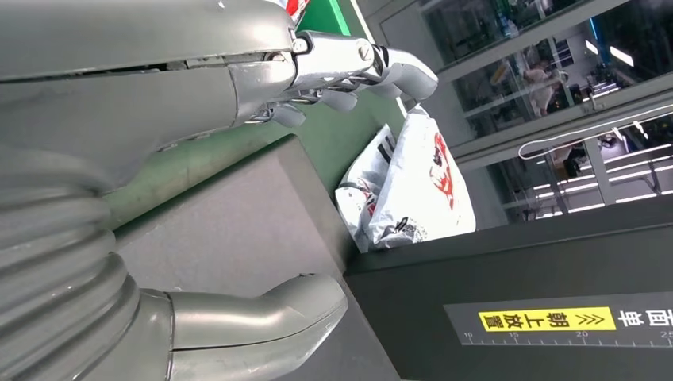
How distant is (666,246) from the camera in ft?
0.679

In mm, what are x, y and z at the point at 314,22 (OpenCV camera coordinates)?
(-21, -164, 329)

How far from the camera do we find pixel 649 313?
0.228m

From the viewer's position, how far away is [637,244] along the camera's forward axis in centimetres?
21.3

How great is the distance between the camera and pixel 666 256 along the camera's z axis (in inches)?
8.25

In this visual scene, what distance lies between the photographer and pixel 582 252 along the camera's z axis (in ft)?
0.758

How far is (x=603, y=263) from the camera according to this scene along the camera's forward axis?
228 millimetres

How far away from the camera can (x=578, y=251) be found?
0.232 m

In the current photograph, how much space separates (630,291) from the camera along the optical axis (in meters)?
0.227

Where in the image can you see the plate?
(239,230)
